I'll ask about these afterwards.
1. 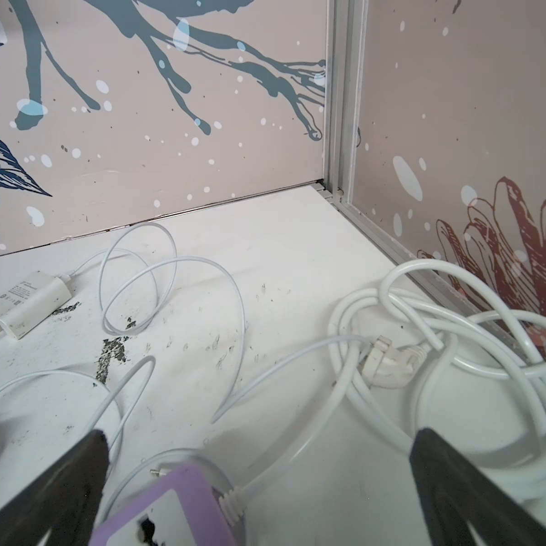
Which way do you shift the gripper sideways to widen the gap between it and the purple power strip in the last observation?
right

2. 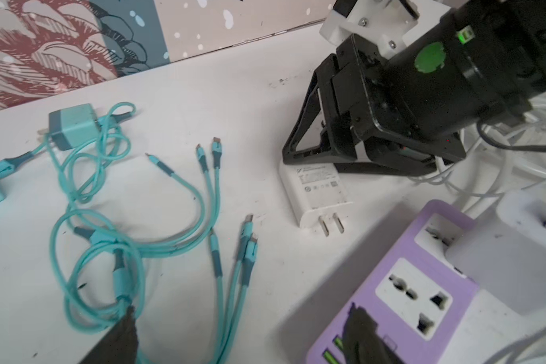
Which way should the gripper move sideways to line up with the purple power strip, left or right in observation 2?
right

